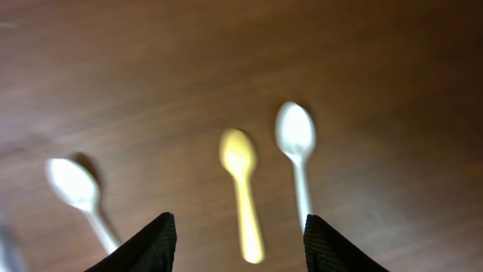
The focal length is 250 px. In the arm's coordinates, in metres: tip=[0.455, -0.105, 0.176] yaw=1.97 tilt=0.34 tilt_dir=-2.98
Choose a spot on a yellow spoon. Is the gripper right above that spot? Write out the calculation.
Yellow spoon: at (237, 150)
Spot straight below the gripper: (226, 151)
Gap right in the picture ≈ 0.012 m
Gap up in the picture ≈ 0.002 m
Picture right, in the arm's axes = (cos(yaw), sin(yaw)) = (cos(1.97), sin(1.97)) = (-0.389, 0.921)
Picture up, in the arm's axes = (-sin(yaw), cos(yaw)) = (-0.921, -0.389)
Move = gap right × picture right + gap up × picture up = 0.012 × (-0.389, 0.921) + 0.002 × (-0.921, -0.389) = (-0.007, 0.010) m
Goal = tip + move = (0.455, -0.105) + (-0.007, 0.010) = (0.448, -0.095) m
Length of the move = √((-0.007)² + 0.010²) = 0.012 m
Lined up (within 0.02 m)? 0.012 < 0.02, so yes
